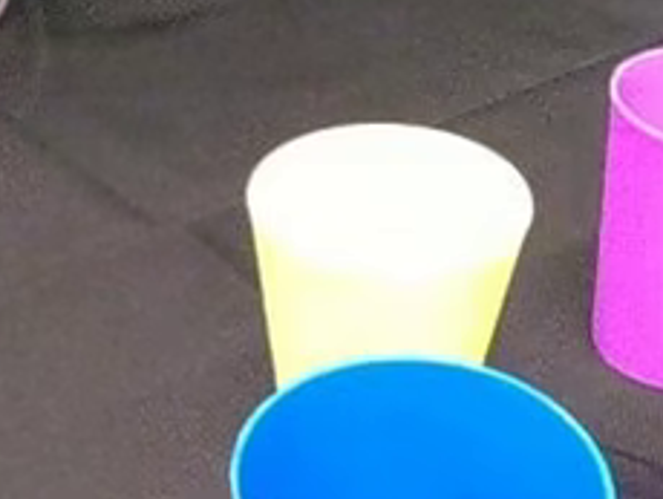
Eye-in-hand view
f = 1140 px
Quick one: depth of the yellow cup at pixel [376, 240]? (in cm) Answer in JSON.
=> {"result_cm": 28.2}
